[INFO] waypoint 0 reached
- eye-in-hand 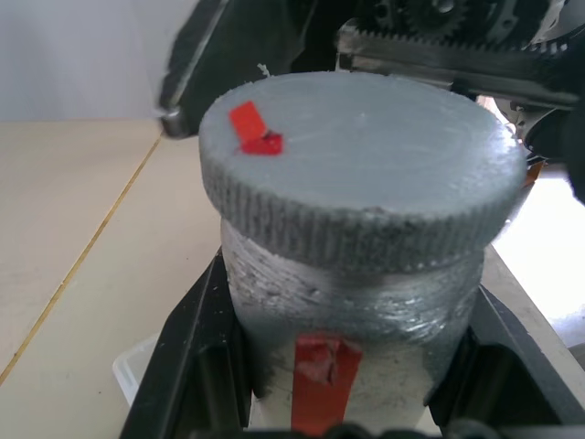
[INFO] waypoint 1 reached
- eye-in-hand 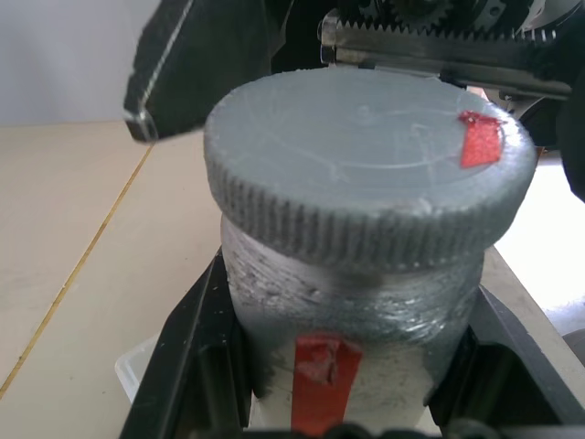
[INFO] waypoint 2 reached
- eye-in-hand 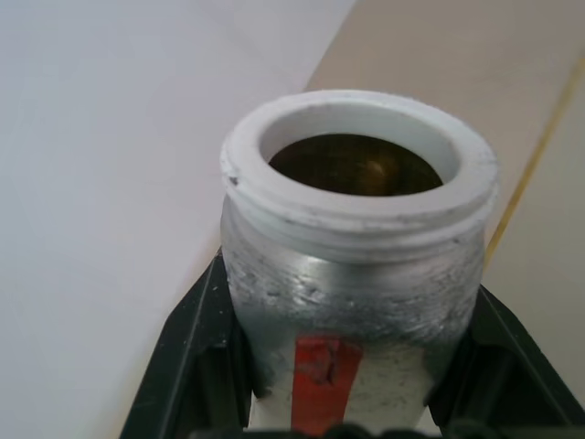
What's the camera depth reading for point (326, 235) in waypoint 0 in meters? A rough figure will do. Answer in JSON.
{"value_m": 0.05}
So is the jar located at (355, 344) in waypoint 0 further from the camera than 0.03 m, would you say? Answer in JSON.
{"value": true}
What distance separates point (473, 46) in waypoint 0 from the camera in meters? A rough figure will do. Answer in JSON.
{"value_m": 0.08}
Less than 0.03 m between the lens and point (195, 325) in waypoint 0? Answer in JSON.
{"value": false}
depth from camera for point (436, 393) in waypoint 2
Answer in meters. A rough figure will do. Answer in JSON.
{"value_m": 0.07}
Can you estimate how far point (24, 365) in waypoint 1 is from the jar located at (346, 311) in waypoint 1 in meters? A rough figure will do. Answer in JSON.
{"value_m": 0.30}
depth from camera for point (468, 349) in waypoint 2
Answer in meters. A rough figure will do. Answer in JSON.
{"value_m": 0.06}
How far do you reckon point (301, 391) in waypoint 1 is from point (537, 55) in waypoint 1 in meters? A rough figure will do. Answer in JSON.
{"value_m": 0.09}
